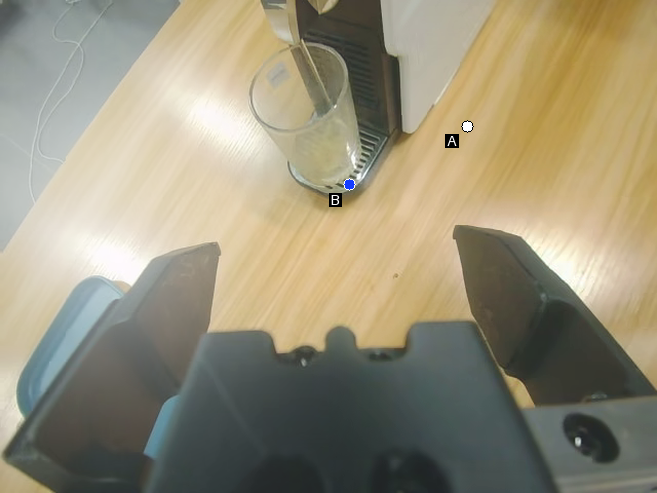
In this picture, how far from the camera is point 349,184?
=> 11 in.
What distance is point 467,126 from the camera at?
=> 11 in.
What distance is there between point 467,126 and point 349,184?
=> 5 in.
